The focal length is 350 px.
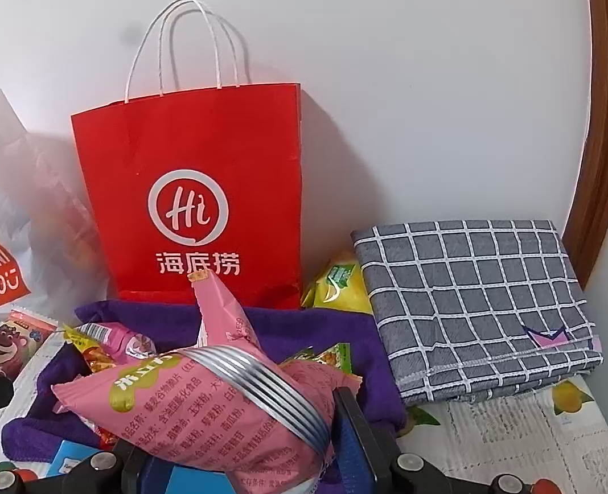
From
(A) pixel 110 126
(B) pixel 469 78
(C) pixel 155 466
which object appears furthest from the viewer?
(B) pixel 469 78

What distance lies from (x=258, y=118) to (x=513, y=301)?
0.37 m

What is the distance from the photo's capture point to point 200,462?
0.07 metres

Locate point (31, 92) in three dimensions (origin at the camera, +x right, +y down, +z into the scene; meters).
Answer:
(-0.358, -0.237, 0.344)

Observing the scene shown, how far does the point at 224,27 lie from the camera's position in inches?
13.54

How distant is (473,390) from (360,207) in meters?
0.27

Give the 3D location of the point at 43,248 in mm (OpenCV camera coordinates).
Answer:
(-290, -10, 320)

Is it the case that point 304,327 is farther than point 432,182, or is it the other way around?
point 432,182

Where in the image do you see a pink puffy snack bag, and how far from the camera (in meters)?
(193, 418), 0.069 meters

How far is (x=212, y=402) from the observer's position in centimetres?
7.1

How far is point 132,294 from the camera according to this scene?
38.9cm

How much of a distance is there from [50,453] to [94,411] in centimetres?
26.5

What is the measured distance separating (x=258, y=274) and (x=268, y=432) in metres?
0.30

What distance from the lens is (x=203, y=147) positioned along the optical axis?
30.9 centimetres

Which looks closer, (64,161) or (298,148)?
(298,148)

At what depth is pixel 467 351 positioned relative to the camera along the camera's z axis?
33.1 centimetres

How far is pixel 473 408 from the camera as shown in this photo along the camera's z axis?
0.31m

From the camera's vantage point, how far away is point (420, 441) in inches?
10.64
